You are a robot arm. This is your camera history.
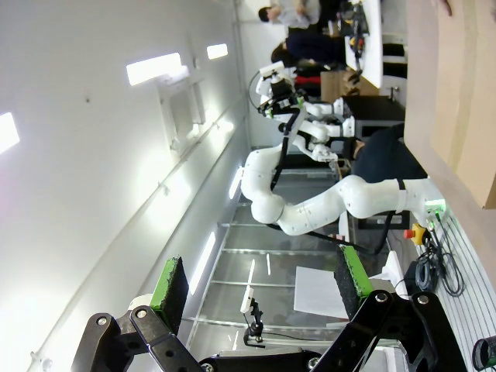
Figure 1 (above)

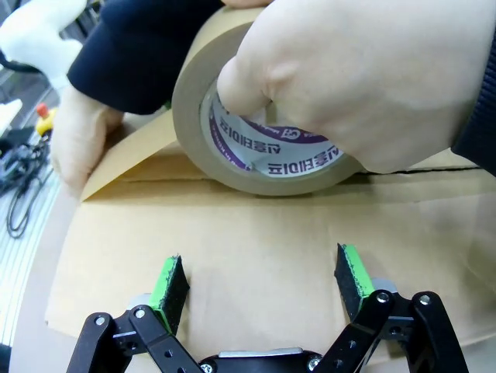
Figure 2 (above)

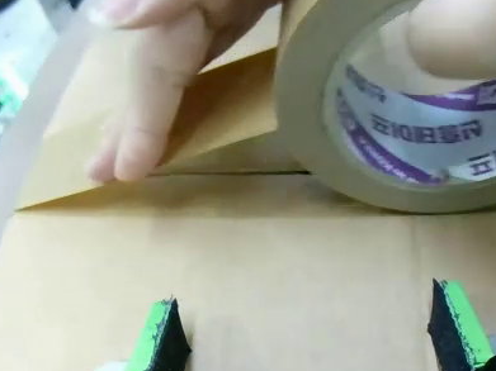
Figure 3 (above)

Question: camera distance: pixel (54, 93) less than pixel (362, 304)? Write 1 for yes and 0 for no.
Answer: 0

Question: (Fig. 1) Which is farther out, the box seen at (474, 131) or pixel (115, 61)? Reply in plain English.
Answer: Pixel (115, 61) sits farther back.

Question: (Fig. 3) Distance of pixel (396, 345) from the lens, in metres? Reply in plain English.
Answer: Somewhere near 0.14 m.

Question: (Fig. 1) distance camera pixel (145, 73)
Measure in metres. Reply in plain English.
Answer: It's 2.67 m away.

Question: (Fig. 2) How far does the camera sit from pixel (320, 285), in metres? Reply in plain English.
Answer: 0.13 m, roughly.

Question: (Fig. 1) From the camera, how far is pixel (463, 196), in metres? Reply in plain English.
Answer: That's 0.54 m.

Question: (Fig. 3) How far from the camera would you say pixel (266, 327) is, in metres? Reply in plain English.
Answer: Pixel (266, 327) sits about 0.15 m away.

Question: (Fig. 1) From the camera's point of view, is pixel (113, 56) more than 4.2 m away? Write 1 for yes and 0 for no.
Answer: 0

